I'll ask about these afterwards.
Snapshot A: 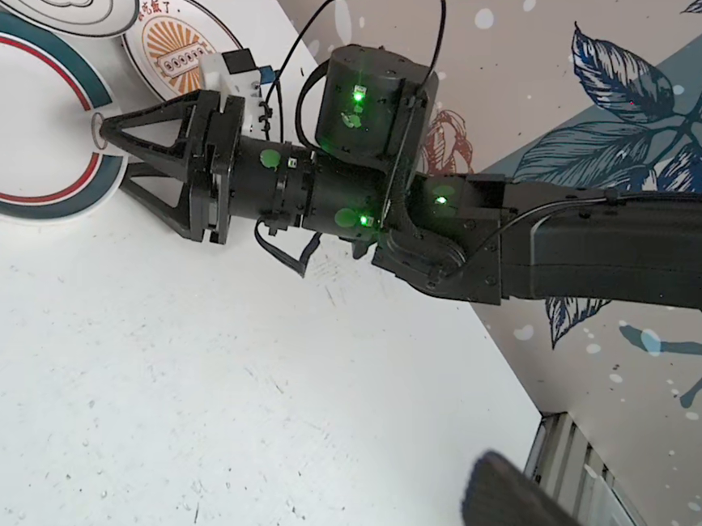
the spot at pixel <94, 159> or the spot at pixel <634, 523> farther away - The spot at pixel <634, 523>.
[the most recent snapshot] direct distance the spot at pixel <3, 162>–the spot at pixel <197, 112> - 14.5 cm.
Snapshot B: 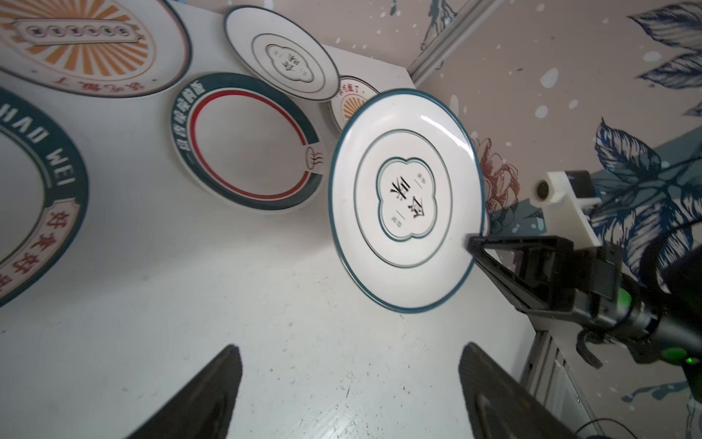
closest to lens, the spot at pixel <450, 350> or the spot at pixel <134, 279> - The spot at pixel <134, 279>.
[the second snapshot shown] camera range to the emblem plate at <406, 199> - 22.0 cm.
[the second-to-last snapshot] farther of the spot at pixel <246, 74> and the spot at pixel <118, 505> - The spot at pixel <246, 74>.
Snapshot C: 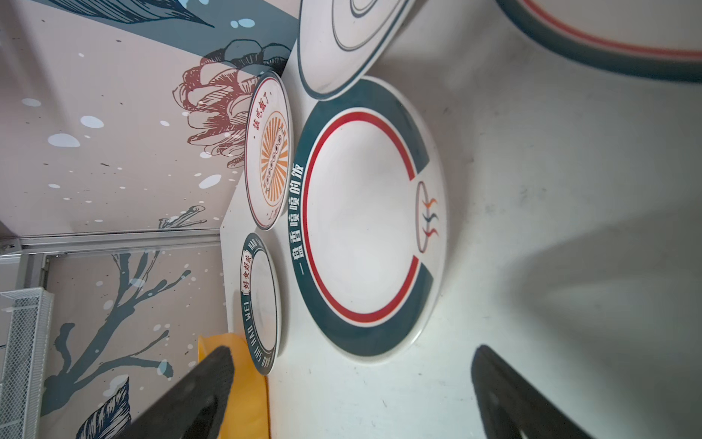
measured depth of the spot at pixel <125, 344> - 58.8 cm.
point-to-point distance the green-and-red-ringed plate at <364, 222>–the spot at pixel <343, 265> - 4.3 cm.
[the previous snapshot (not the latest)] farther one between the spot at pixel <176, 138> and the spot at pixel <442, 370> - The spot at pixel <442, 370>.
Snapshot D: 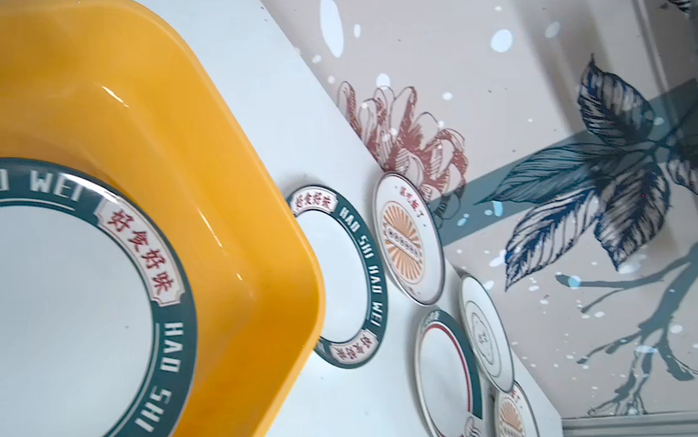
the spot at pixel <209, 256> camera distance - 32.2 cm.
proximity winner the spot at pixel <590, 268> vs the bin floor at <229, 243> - The bin floor at <229, 243>.
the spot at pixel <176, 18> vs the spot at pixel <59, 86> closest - The spot at pixel <59, 86>.
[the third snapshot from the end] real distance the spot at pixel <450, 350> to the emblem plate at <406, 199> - 29.0 cm.
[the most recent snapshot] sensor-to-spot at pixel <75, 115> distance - 26.9 cm.
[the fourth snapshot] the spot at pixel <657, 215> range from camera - 62.8 cm.
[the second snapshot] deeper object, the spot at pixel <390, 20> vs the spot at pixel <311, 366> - The spot at pixel <390, 20>.
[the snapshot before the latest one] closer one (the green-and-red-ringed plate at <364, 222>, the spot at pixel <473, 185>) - The spot at pixel <473, 185>.
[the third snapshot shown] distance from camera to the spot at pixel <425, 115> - 14.0 cm.
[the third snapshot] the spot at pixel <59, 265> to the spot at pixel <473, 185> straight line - 84.8 cm.
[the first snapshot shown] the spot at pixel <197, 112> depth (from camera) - 35.4 cm.
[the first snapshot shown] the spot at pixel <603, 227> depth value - 34.3 cm.
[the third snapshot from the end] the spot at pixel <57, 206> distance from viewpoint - 18.1 cm.
